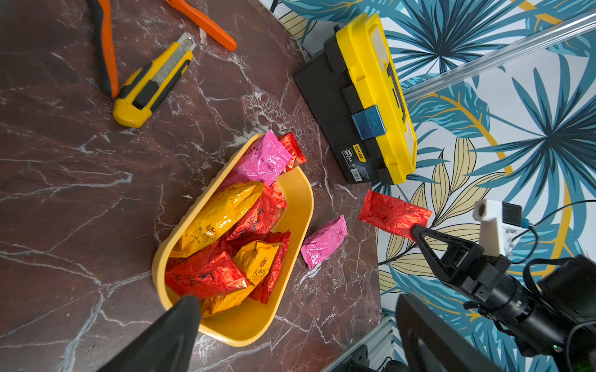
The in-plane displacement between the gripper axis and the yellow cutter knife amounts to 0.174 m to the left and 0.072 m up.
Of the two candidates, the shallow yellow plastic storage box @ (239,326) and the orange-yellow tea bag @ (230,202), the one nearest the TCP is the orange-yellow tea bag.
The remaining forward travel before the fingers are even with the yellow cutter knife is 0.198 m.
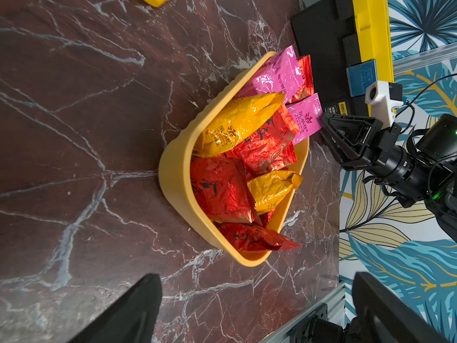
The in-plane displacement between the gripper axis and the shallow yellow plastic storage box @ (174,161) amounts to 0.067 m to the left and 0.014 m up.
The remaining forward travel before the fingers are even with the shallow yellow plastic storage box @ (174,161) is 0.090 m.
